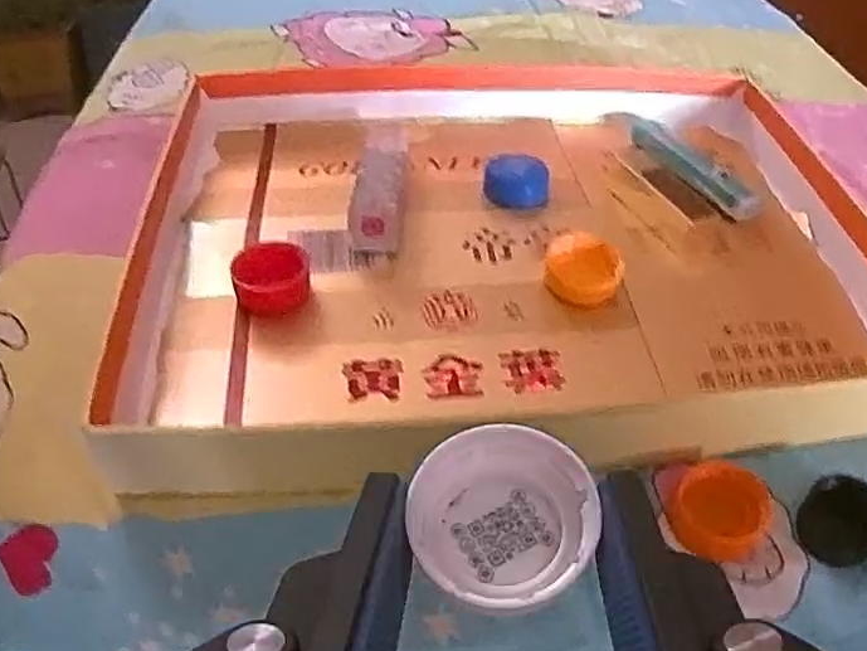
Operator: A helper must lay a rope straight from the camera to one object. Which requires the shortest rope, the black cap seen at (844, 518) or the blue cap seen at (517, 180)?
Robot: the black cap
Operator: Would the NumPy slice img[:, :img.shape[1] // 2] include the black cap seen at (844, 518)?
Robot: no
Operator: Would you be wrong to say the orange cap seen at (585, 268) is in neither the centre nor the right of the picture?
Robot: yes
Operator: Sweeping a ruler's edge bottom-to-top across the picture, which object does it meet first, the blue cap seen at (517, 180) or the black cap seen at (844, 518)?
Robot: the black cap
Operator: Would the NumPy slice img[:, :img.shape[1] // 2] include the orange cap seen at (585, 268)?
Robot: no
